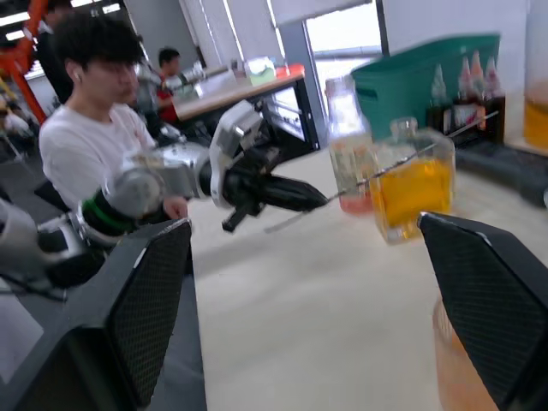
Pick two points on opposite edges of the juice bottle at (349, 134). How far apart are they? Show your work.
Physical size ≈ 19.0 cm
Edges: (346, 76), (355, 214)
Apparent size = √((355 - 346)² + (214 - 76)²) = 138 px
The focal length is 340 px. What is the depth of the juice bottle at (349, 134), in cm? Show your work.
Distance from the camera = focal length × physical size / apparent size = 340 × 19.0 / 138 = 46.8 cm
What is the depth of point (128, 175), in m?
0.386
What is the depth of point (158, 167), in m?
0.396
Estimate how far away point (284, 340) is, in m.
0.334
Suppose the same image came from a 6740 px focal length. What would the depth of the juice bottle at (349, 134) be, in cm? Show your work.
Distance from the camera = focal length × physical size / apparent size = 6740 × 19.0 / 138 = 928.0 cm
